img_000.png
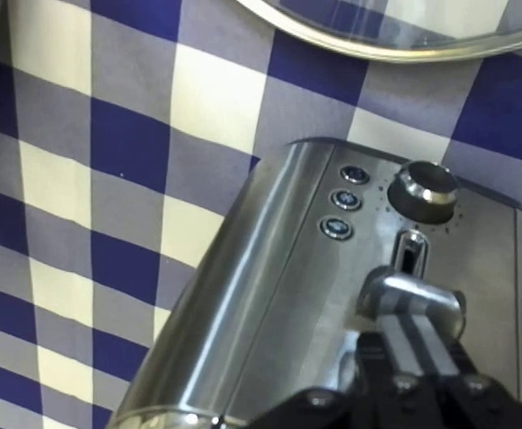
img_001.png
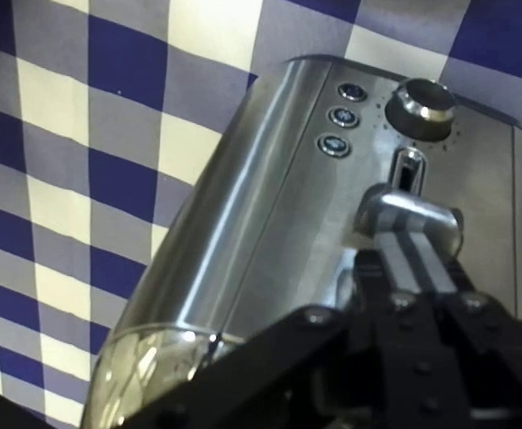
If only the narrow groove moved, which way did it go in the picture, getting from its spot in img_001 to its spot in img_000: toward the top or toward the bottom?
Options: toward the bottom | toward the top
toward the bottom
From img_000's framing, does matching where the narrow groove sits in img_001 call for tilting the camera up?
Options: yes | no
no
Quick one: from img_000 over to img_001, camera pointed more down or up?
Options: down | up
down
